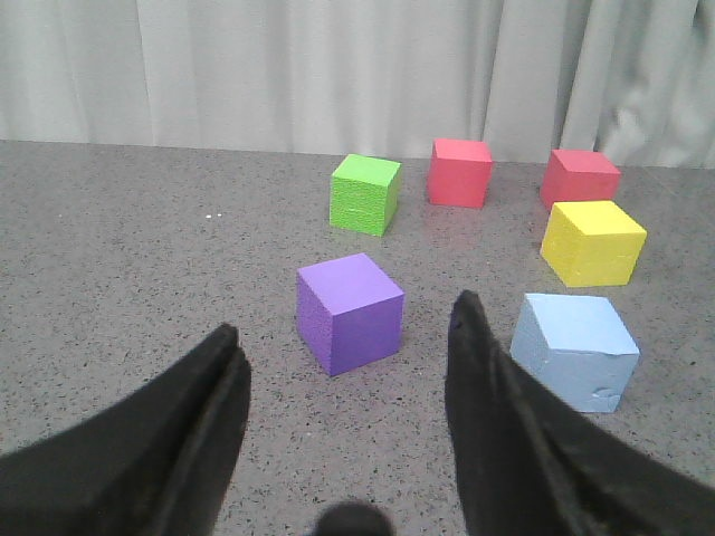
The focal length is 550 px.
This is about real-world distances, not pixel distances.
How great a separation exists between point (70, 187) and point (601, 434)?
662 mm

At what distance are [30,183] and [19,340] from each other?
27.6cm

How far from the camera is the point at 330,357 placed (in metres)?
0.393

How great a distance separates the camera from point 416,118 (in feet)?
2.400

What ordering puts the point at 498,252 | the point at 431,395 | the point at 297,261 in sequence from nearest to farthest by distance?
1. the point at 431,395
2. the point at 297,261
3. the point at 498,252

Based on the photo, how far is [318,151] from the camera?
752mm

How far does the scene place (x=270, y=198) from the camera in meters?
0.633

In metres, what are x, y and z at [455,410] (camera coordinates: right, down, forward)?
(0.021, 0.036, 0.118)

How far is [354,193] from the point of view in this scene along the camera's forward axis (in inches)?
21.95

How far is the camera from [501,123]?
28.84 inches

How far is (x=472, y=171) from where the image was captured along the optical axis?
617 mm

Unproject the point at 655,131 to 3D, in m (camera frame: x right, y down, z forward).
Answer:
(0.406, -0.153, 0.755)

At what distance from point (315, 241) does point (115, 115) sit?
35.2cm

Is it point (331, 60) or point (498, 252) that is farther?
point (331, 60)

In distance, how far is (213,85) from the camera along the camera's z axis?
700 millimetres

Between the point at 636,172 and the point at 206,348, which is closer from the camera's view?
the point at 206,348

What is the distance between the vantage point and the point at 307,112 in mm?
724

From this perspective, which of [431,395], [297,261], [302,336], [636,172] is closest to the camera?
[431,395]

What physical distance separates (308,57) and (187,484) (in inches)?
26.19

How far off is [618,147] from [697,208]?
0.456 feet

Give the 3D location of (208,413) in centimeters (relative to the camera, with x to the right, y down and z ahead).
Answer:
(-2.4, 2.8, 9.0)

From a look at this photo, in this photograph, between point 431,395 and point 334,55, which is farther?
point 334,55

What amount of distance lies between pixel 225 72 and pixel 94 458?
0.685 m
